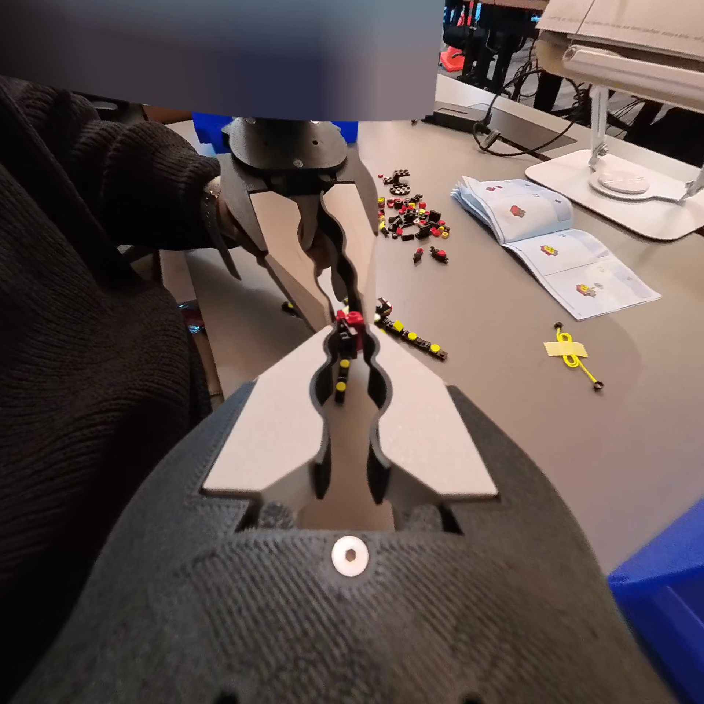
The z-distance from the camera to point (x=261, y=343) is 29.2 cm.
Point (x=372, y=280) lies at roughly 17.0 cm from the camera.
Out of point (x=82, y=324) and point (x=545, y=30), closest to the camera is point (x=82, y=324).
